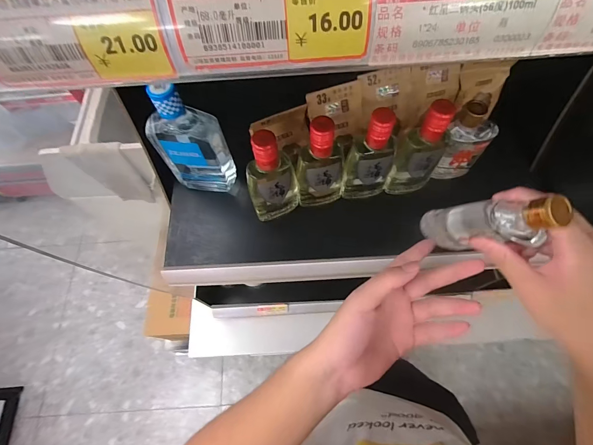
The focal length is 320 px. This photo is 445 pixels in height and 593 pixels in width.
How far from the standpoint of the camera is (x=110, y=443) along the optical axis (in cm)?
137.6

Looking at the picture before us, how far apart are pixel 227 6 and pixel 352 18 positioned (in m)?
0.04

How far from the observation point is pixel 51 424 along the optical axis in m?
1.44

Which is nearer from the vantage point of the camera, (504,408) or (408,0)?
(408,0)

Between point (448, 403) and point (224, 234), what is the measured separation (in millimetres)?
663

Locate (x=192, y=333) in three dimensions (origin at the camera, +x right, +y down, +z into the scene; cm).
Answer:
(-23.5, 24.9, 70.9)

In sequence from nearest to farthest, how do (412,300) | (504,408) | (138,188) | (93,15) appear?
(93,15)
(412,300)
(138,188)
(504,408)

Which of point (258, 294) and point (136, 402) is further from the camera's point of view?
point (136, 402)

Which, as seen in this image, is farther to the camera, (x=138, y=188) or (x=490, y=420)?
(x=490, y=420)

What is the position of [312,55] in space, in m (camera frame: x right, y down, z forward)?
(0.006, -0.063, 0.118)

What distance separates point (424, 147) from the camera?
373 millimetres

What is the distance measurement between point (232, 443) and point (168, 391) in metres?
1.39

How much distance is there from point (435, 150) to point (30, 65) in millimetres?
380

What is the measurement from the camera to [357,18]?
110 millimetres

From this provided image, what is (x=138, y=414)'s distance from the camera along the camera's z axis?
1.44 meters

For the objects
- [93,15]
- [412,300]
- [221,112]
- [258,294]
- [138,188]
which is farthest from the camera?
[138,188]

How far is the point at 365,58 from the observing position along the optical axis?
0.12 meters

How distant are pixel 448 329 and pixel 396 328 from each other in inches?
1.83

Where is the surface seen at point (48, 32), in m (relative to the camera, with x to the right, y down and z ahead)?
(-0.086, -0.066, 0.109)

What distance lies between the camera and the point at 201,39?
0.366ft

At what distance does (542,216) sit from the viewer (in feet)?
0.78

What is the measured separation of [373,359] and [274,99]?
1.446 feet

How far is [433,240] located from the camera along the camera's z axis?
1.135 ft
